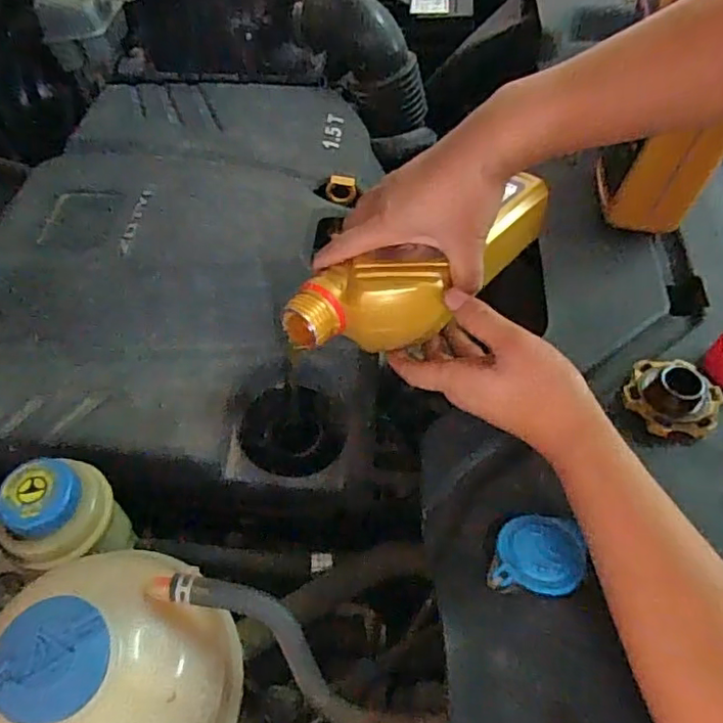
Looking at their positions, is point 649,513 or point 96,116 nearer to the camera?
point 649,513

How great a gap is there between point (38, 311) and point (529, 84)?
462 millimetres

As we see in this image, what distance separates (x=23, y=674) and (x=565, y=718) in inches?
10.97

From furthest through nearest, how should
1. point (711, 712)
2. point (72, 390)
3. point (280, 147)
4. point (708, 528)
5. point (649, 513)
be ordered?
point (280, 147) > point (72, 390) > point (708, 528) > point (649, 513) > point (711, 712)

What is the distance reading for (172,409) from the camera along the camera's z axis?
19.79 inches

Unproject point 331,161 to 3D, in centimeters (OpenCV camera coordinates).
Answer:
(-3.8, -23.8, 71.0)

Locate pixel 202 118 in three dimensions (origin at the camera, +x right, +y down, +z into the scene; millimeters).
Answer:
(-203, -307, 739)

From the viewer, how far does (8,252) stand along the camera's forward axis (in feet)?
1.846

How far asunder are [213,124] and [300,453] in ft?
1.455

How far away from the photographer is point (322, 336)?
1.445 feet

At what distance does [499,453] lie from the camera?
0.420m

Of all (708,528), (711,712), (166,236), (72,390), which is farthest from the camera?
(166,236)

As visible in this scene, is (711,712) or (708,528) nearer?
(711,712)

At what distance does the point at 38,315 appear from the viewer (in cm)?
54.1

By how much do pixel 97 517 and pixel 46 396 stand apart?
14.1cm

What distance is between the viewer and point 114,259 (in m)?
0.556

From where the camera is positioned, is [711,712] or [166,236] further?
[166,236]

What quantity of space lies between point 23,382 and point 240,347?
0.201 m

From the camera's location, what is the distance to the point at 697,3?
13.29 inches

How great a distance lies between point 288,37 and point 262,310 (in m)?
0.462

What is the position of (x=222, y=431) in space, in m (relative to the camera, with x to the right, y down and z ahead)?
(-0.123, 0.061, 0.502)

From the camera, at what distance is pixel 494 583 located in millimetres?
353

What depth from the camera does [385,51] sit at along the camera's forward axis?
2.537 feet
